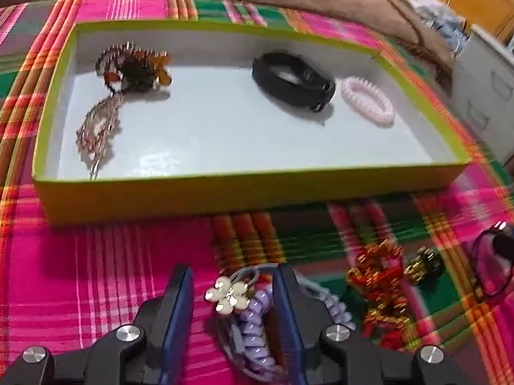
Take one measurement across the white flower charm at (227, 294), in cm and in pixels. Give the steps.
True span ≈ 1.5 cm
Edges: (215, 283), (244, 309)
Span in pixels = √((244 − 215)² + (309 − 283)²) = 39 px
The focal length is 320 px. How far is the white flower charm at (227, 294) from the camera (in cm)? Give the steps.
Depth = focal length × true span / span in pixels = 320 × 1.5 / 39 = 12.3 cm
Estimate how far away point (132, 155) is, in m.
0.165
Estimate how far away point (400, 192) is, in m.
0.200
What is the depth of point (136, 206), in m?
0.132
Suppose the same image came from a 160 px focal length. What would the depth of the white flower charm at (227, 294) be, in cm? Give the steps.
Depth = focal length × true span / span in pixels = 160 × 1.5 / 39 = 6.2 cm
